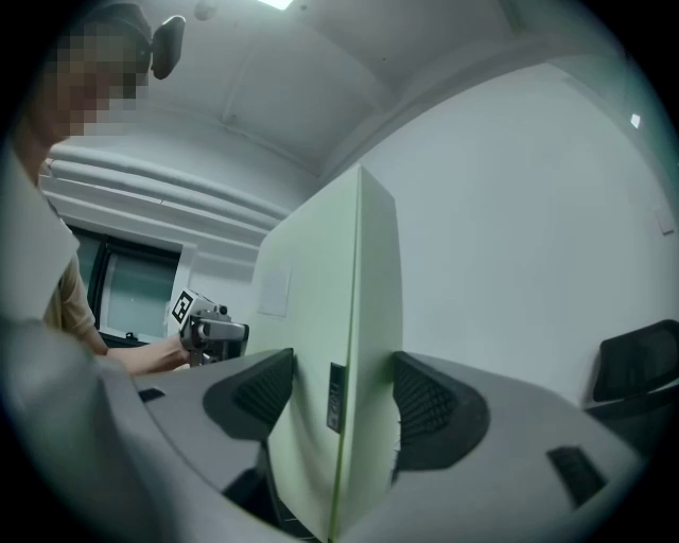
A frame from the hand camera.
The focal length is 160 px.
Say the depth of the folder seen at (328, 318). Reply in plain English.

From where the picture was taken, the folder seen at (328, 318) is about 87 mm away.

What distance is there between the folder seen at (328, 318) and point (284, 370)? Reply in plain English.

The straight-line distance between the folder seen at (328, 318) and point (284, 370) is 42 mm.

Which is farther out, point (242, 282) or point (475, 325)? Reply in plain English.

Of the two, point (242, 282) and point (475, 325), the farther is point (242, 282).

What distance separates point (261, 157) from the camera? Reply in plain English.

The depth of point (261, 157) is 1535 mm.

How far from the camera would you say point (284, 370) is? Reply in plain English.

The range from the camera to point (284, 370) is 83 mm.

From this vantage point, how far off is point (260, 154)? Reply in plain English.

The distance between the lens and point (260, 154) is 1534 mm.

How much distance separates the camera from point (202, 234)? Reply in plain English.

In camera coordinates, point (202, 234) has a depth of 1110 mm.

